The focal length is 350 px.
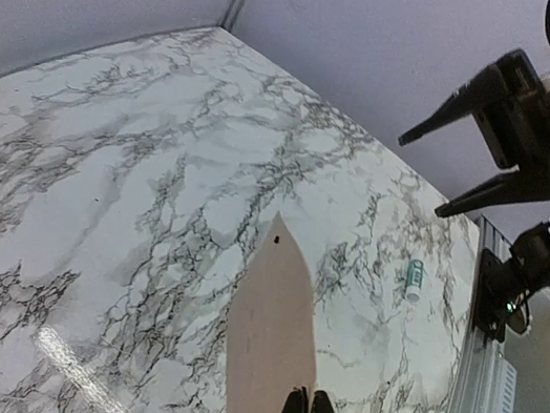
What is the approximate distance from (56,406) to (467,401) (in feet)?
1.421

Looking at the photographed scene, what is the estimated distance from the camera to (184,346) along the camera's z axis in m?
0.274

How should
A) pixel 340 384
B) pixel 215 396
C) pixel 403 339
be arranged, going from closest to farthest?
1. pixel 215 396
2. pixel 340 384
3. pixel 403 339

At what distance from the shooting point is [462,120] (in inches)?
24.07

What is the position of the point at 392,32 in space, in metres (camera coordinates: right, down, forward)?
(0.221, -0.343, 0.609)

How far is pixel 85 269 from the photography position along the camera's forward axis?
0.280 meters

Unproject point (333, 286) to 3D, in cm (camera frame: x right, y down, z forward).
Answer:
(6.4, 8.8, 38.0)

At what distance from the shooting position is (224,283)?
331 millimetres

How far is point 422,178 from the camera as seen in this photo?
2.111ft

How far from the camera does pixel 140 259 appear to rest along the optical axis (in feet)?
1.017

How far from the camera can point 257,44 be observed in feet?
2.531

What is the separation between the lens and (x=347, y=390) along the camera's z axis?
0.302 metres

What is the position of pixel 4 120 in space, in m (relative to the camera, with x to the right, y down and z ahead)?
(-0.325, -0.105, 0.334)

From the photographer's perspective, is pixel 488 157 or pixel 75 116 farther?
pixel 488 157

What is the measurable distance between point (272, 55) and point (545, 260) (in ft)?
2.237

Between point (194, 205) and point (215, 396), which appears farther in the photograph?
point (194, 205)

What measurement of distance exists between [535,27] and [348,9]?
0.364 metres

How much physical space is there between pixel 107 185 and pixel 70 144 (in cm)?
7.7

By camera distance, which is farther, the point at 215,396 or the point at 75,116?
the point at 75,116

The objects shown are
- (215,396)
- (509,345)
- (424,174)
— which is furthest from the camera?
(424,174)

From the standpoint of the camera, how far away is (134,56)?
0.517m

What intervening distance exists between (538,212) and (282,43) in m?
0.668

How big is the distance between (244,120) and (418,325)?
372 mm
